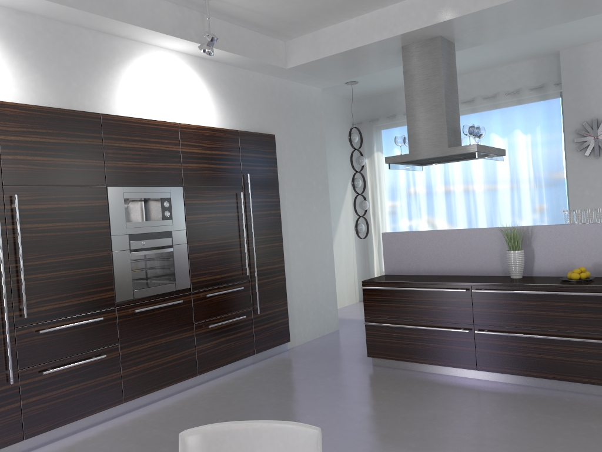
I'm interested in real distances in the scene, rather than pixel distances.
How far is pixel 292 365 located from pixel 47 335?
2.47 m

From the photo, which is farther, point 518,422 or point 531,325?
point 531,325

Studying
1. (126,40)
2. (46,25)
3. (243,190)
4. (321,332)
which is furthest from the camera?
(321,332)

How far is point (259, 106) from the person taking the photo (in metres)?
5.91

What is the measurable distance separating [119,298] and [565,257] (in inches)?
149

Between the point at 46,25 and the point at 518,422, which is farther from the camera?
the point at 46,25

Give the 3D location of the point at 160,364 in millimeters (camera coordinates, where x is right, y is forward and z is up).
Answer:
(-1242, 4619, -1227)

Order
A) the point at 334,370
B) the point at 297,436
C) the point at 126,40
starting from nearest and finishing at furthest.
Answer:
the point at 297,436 → the point at 126,40 → the point at 334,370

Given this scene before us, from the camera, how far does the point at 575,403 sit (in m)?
3.87

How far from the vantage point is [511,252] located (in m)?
4.55

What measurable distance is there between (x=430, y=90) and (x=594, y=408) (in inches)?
124

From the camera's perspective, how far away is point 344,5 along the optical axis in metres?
4.95

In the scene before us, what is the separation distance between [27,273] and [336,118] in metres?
5.98

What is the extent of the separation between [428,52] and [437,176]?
10.9 feet

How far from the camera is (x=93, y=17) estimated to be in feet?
13.4

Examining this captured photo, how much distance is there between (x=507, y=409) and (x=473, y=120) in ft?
16.6

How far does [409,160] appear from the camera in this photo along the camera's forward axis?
17.6ft

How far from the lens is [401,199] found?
8.65 metres

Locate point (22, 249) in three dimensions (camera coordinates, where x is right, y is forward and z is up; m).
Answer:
(-1.99, 3.74, -0.17)

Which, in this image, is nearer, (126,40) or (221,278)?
(126,40)

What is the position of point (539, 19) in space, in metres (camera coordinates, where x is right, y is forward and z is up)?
(2.22, 4.85, 1.92)

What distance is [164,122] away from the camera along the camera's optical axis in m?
4.78

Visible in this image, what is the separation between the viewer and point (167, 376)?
467 centimetres
